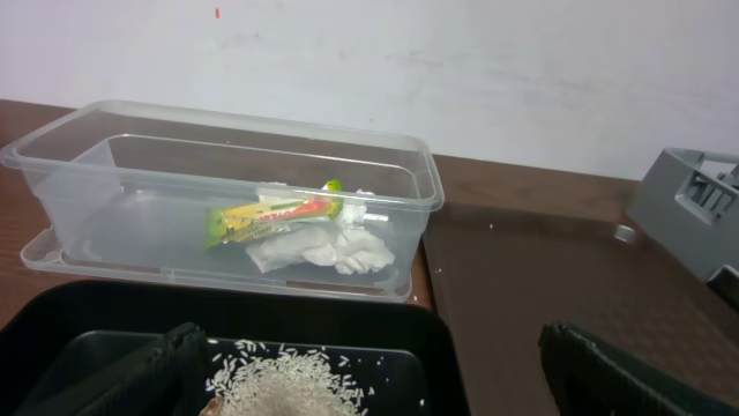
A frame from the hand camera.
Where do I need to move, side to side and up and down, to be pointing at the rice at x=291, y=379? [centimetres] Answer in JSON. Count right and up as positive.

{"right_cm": -5.4, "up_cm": -14.1}

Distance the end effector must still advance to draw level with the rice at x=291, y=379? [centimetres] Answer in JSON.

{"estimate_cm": 10.3}

